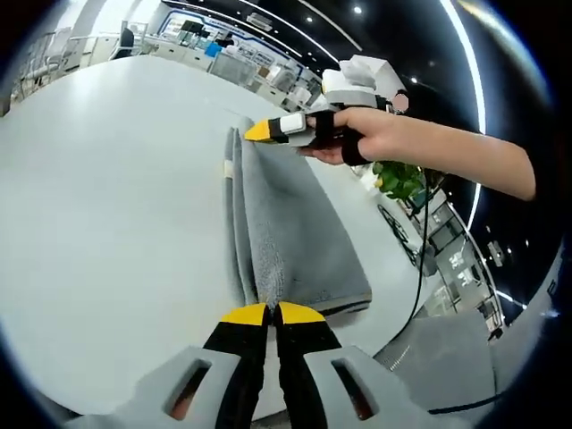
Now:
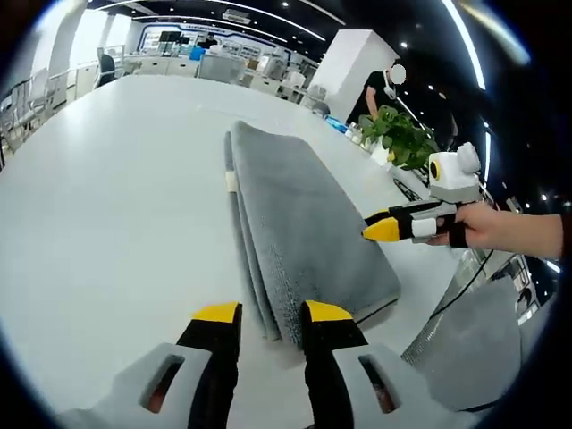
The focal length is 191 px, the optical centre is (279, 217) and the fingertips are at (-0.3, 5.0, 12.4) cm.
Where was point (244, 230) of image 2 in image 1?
[236, 216]
